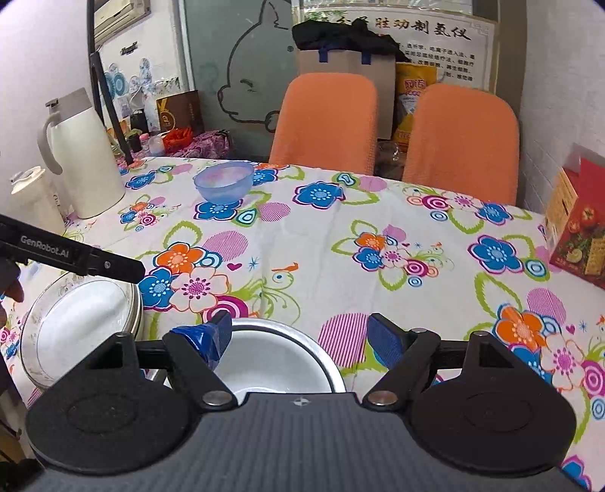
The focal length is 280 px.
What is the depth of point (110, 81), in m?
1.777
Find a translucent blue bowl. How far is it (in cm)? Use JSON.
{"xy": [227, 190], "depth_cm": 40.4}
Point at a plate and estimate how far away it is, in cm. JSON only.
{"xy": [76, 313], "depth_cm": 24.2}
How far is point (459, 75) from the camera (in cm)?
94.6
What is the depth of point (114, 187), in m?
0.477
